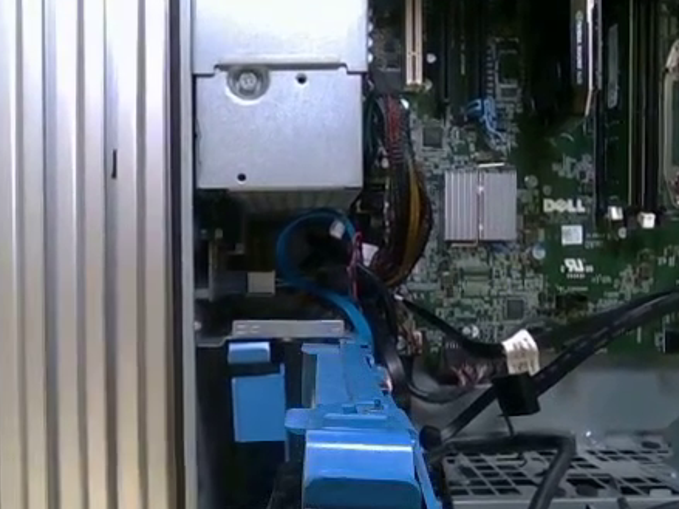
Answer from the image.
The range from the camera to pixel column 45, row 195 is 38.5 centimeters.
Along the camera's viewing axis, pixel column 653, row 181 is 38.2 centimeters out.
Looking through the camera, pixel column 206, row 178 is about 22.9 centimeters away.
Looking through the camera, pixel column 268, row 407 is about 23.7 centimeters away.
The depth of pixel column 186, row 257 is 22.2 centimeters.
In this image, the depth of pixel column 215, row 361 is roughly 24.7 centimeters.
